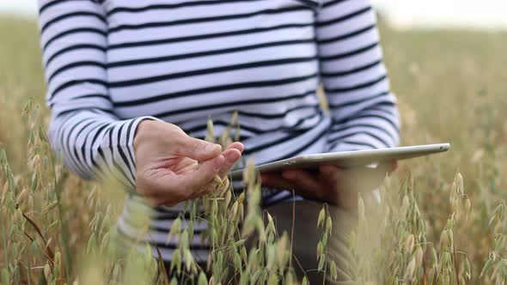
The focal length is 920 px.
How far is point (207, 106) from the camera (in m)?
1.201
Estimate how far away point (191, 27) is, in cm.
122.6
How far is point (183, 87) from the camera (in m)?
1.198
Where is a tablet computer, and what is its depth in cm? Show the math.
Location: (347, 158)
Endpoints: (230, 173), (448, 148)
Apparent size = √((448 − 230)² + (173 − 148)²) = 219 px
Actual size ≈ 23.5 cm
Depth = focal length × actual size / apparent size = 920 × 23.5 / 219 = 98.7 cm
